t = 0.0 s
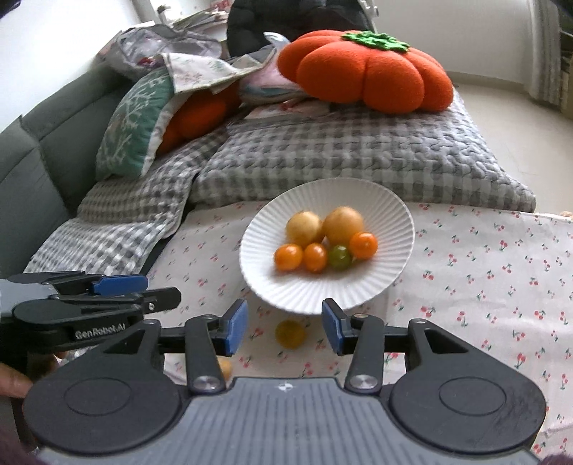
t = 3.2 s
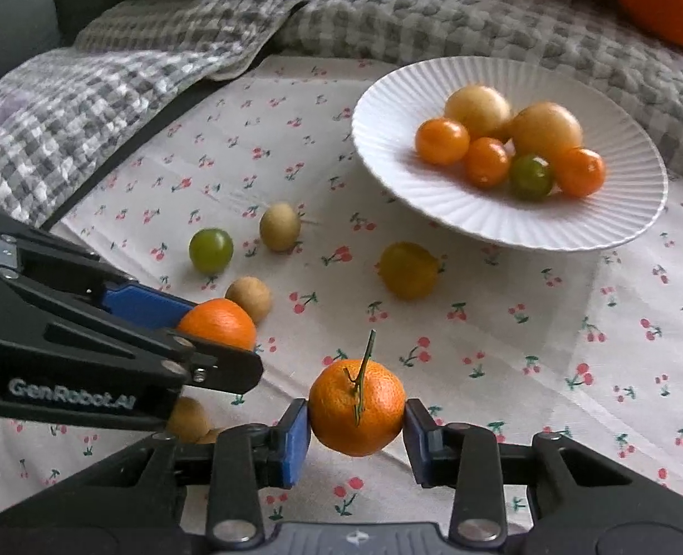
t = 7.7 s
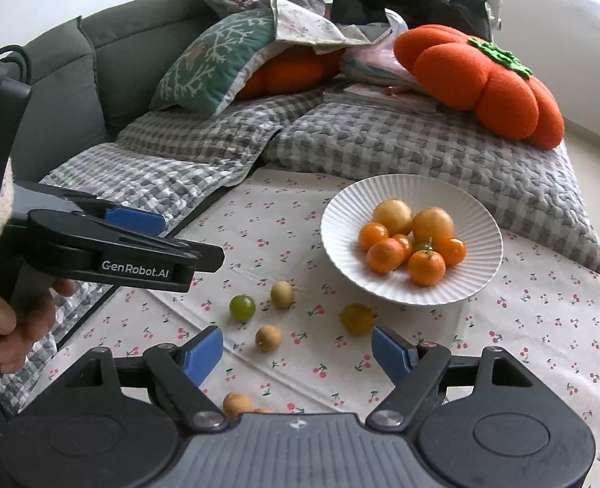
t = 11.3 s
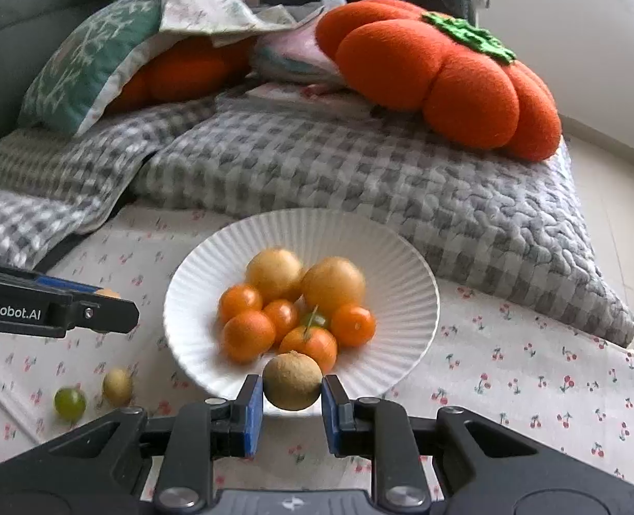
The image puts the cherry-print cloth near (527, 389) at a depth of 270mm.
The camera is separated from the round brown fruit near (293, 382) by 135mm.
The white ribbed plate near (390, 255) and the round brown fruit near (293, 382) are 213mm apart.
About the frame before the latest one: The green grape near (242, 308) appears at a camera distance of 303mm.
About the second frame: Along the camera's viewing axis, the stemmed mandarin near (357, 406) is 126mm out.
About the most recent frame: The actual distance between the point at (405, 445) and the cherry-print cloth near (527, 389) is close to 261mm.
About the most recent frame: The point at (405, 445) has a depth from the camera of 72mm.
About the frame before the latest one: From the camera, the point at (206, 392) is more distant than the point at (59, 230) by 161mm.
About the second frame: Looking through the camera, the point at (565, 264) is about 222mm away.
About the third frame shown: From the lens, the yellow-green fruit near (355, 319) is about 278mm away.
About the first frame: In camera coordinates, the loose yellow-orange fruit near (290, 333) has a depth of 265mm.
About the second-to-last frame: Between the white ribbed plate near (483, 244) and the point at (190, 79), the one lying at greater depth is the point at (190, 79).
